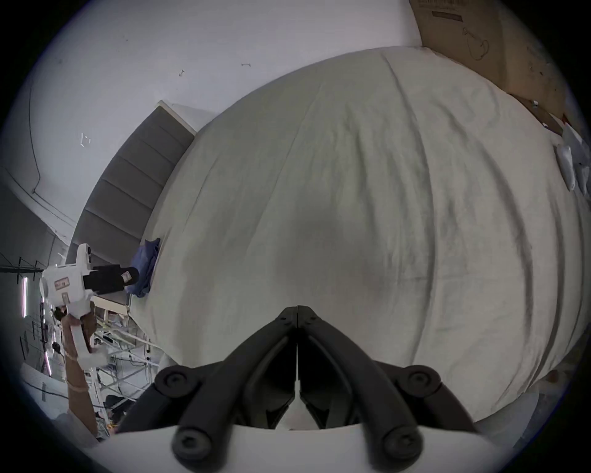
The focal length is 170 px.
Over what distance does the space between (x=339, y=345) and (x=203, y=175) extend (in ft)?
1.746

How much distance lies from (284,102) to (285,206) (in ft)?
1.321

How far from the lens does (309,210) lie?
0.717 ft

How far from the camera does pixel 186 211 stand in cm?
40.9

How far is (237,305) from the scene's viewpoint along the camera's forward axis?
0.703ft

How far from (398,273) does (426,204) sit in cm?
8.2

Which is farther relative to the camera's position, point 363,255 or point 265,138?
point 265,138

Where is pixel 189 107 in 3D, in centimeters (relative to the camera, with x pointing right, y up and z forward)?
(-68.1, 82.9, 78.6)

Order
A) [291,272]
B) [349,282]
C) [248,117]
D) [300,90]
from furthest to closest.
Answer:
[248,117] > [300,90] > [291,272] > [349,282]

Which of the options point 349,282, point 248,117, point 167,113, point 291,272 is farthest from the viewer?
point 167,113

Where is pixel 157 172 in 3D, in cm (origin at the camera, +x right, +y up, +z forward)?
(-74.4, 34.9, 71.3)

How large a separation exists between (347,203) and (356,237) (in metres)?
0.045

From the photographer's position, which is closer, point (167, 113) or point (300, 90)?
point (300, 90)

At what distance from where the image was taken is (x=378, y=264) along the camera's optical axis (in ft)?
0.512

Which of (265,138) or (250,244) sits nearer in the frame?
(250,244)

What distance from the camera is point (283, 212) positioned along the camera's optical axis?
23.8cm

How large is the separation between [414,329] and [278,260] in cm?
16.6

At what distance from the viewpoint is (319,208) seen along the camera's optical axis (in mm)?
213

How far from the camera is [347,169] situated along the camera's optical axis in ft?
0.709

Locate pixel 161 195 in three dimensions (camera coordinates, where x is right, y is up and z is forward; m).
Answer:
(-0.659, 0.206, 0.685)

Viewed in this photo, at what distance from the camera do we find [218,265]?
0.263 meters

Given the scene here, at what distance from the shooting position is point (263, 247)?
231mm

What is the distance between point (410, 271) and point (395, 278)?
1.6 cm
